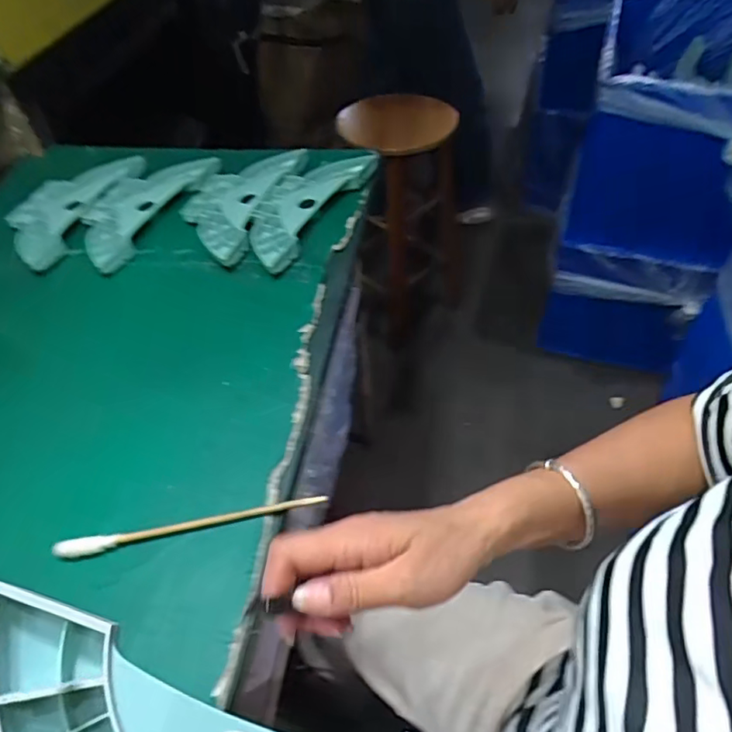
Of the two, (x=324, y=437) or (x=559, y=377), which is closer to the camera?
(x=324, y=437)

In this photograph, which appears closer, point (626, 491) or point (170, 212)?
point (626, 491)

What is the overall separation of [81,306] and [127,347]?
68 millimetres

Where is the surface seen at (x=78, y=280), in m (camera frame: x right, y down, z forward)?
(-0.341, -0.102, 0.657)

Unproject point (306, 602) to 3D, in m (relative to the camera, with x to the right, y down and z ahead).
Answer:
(-0.032, 0.126, 0.295)

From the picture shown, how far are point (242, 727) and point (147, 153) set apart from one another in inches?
30.61

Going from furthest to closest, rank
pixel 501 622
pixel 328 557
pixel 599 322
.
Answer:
pixel 599 322
pixel 501 622
pixel 328 557

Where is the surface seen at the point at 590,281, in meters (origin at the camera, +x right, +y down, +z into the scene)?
(0.521, -0.197, 1.286)

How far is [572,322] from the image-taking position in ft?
4.513

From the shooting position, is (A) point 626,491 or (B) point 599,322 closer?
(A) point 626,491

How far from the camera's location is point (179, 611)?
414 millimetres

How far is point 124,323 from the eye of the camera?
65.0 cm

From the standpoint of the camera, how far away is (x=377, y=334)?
57.97 inches

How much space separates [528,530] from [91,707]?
248 mm

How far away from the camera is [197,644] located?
392 millimetres

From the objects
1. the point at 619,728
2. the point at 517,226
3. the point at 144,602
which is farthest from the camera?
the point at 517,226

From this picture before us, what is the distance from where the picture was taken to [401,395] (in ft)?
5.338

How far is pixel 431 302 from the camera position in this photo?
1.570 meters

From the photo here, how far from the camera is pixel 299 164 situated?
2.463ft

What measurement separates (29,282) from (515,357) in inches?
45.70

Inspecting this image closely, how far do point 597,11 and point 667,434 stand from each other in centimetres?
133.6

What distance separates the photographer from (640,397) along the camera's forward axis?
4.691 ft

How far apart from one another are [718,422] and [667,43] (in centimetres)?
128.2
